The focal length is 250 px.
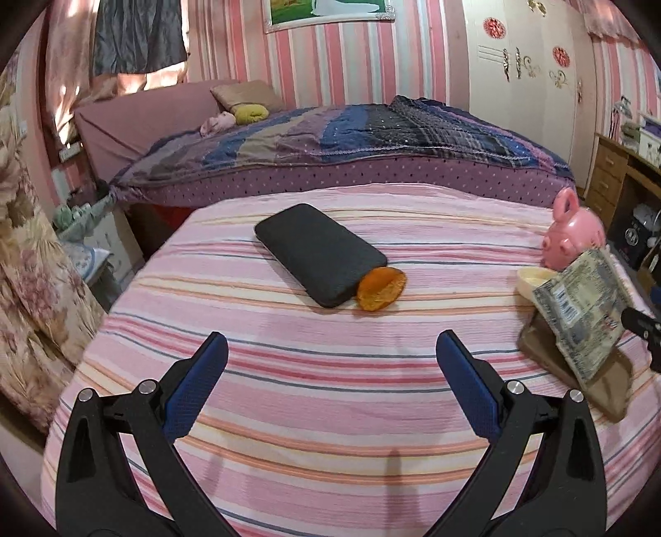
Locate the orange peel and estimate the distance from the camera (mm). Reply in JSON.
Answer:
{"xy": [379, 289], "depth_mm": 204}

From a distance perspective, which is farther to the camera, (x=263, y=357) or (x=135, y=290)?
(x=135, y=290)

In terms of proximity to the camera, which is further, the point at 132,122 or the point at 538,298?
the point at 132,122

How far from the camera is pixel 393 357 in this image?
172mm

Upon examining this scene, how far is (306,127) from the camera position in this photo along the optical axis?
35.88 inches

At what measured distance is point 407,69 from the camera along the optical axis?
1935 millimetres

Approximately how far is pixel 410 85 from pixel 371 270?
8.785ft

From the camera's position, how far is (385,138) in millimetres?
739

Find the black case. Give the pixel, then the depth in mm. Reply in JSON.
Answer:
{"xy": [319, 254], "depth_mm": 249}

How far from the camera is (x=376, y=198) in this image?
333mm

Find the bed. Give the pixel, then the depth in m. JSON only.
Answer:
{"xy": [350, 140], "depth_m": 0.756}

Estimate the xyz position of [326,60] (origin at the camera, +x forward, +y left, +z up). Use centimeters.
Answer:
(200.3, 3.6, 205.9)

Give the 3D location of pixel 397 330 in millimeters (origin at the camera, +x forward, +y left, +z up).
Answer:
(191, -53, -53)

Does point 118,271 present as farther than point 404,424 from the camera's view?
Yes

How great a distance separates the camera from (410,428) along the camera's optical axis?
0.13 metres

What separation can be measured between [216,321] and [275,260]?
92mm

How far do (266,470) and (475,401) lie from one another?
0.411ft

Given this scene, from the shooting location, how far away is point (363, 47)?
185.8 cm

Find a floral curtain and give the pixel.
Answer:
(28, 269)

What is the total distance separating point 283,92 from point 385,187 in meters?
2.65

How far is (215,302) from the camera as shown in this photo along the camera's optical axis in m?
0.23
